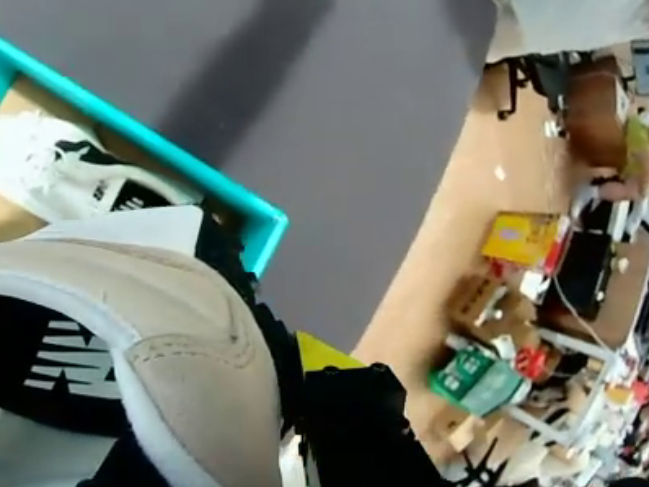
In three-dimensional space, how far apart are the spot at (26, 129) and the spot at (445, 455)? I need it in meters. Answer in a sentence.

It's about 2.52 metres.

From the camera, how far is the spot at (403, 277)? I need it in meters. Tell me briefly.

Somewhere near 1.46 metres.

Estimate depth: the spot at (445, 455). I need it in meters. Answer in a sentence.

The depth is 1.88 metres.

How far does the camera sit from the spot at (26, 129)? I need it in meters. Tell me briefly.

Depth: 0.23 metres.

If you measured from the camera, would the spot at (57, 35) or the spot at (418, 285) be closer? Answer in a sentence.

That's the spot at (57, 35).

How much depth separates the spot at (18, 31) from the spot at (493, 245)? I need it in meters. Answer in a sentence.

The spot at (493, 245) is 1.36 metres farther back.

